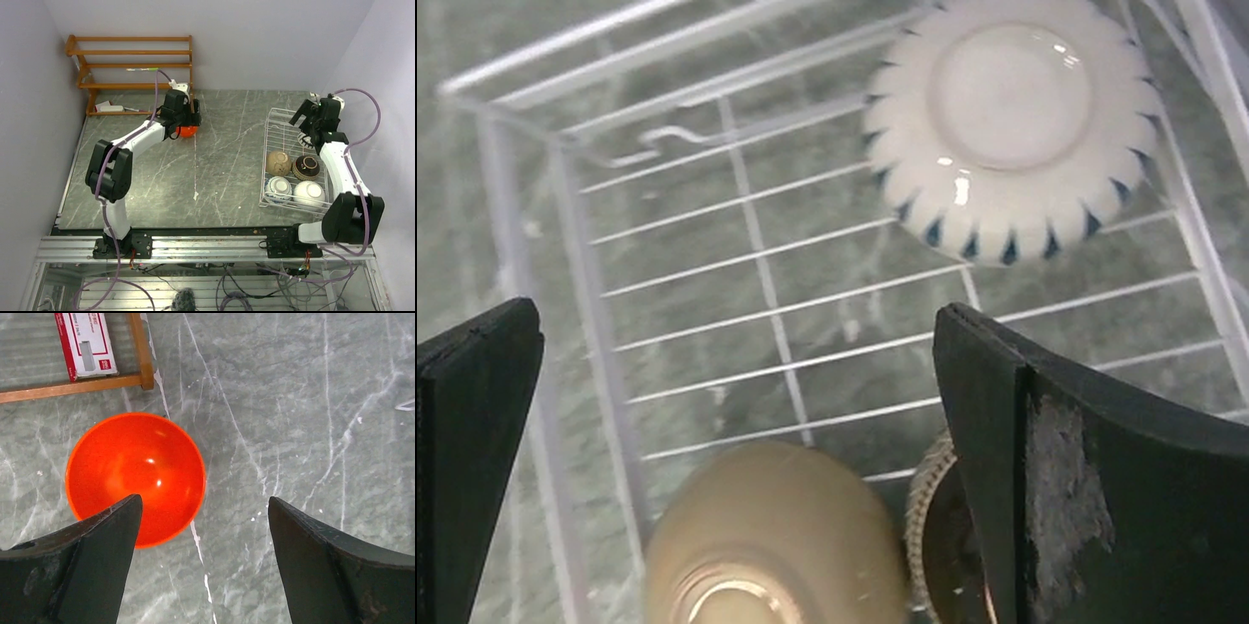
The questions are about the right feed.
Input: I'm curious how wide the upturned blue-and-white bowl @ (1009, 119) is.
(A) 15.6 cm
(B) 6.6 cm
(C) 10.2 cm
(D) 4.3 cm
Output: (C) 10.2 cm
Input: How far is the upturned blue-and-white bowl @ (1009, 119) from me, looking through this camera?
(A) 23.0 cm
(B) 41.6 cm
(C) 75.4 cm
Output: (A) 23.0 cm
